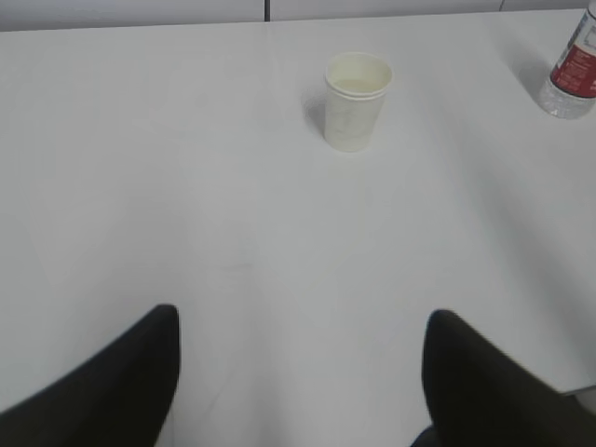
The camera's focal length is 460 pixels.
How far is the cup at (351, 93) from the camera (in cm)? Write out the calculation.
Actual size ≈ 9.9 cm
Edge pixels: (333, 146), (366, 54)
Apparent size = √((366 − 333)² + (146 − 54)²) = 98 px
Distance from the camera = focal length × actual size / apparent size = 460 × 9.9 / 98 = 46.5 cm
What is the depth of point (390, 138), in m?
0.522
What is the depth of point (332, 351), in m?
0.357
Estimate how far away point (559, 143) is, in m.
0.528
